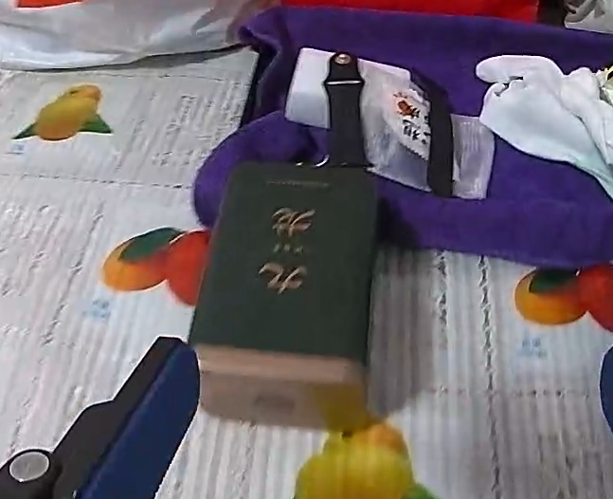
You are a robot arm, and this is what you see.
**how far away is the spot at 325,158 from the spot at 513,409
A: 196 mm
B: 98 mm
C: 139 mm**
A

**how far away is the spot at 460,330 from the spot at 489,191
A: 222 mm
B: 151 mm
C: 70 mm
D: 103 mm**
D

**how far away is the spot at 516,399 from the spot at 199,120
A: 165 mm
B: 293 mm
C: 522 mm**
B

**How far away does the spot at 460,330 sit from the point where this was shot?
A: 581 mm
B: 312 mm**
B

**Can you tell how far the spot at 516,399 is from the camera?
A: 475 mm
B: 284 mm
C: 794 mm
D: 170 mm**
B

**Out of the spot at 199,120 and the spot at 489,191, which one is the farther away?
A: the spot at 489,191
B: the spot at 199,120**
B

**Give me the range from the camera to the spot at 600,419.
A: 1024 mm
B: 528 mm
C: 272 mm
D: 140 mm**
C

**What's the camera depth reading for the spot at 325,158?
A: 377 mm
B: 529 mm
C: 269 mm
D: 192 mm**
A

